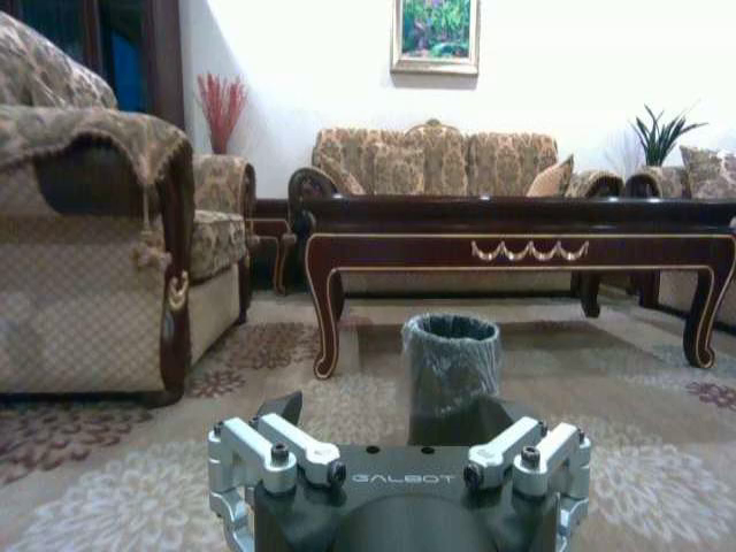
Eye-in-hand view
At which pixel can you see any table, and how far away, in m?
(518,246), 1.37 m
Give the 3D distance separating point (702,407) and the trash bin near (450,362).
0.96 m
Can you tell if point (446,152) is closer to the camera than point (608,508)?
no
